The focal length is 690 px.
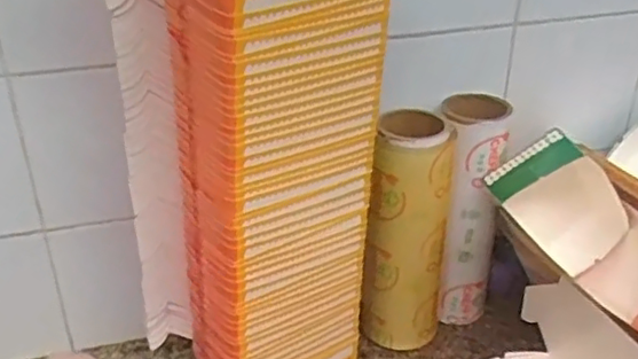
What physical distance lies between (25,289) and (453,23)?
32.25 inches

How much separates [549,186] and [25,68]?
64.2cm

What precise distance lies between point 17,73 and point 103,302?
0.347 metres

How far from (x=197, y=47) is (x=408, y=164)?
12.28 inches

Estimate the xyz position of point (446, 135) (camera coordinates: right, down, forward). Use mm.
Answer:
(148, -51, 812)

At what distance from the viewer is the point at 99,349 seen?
3.109 feet

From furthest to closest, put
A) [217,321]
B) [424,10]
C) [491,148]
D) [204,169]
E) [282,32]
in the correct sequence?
[424,10] > [491,148] > [217,321] > [204,169] > [282,32]

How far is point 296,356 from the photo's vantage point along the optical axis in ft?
2.697

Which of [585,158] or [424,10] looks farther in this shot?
[424,10]

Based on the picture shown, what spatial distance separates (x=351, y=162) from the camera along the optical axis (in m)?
0.736

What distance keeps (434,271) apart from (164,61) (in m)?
0.451

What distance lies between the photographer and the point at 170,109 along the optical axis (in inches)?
27.84

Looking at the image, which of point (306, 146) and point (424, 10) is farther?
point (424, 10)

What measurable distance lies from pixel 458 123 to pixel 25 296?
0.593 meters

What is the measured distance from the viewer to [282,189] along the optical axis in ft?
2.264

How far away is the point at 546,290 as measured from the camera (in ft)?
2.846

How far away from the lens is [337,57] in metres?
0.643

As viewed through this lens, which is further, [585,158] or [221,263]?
[585,158]

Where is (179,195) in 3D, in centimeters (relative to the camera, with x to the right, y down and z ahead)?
(-15.1, 1.7, 74.2)

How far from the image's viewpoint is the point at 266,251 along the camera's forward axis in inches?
28.25

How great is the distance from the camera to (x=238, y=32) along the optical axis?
557mm

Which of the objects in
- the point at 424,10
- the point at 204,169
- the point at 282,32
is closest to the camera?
the point at 282,32

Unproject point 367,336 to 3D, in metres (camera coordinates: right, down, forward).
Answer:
(0.066, 0.214, 0.949)
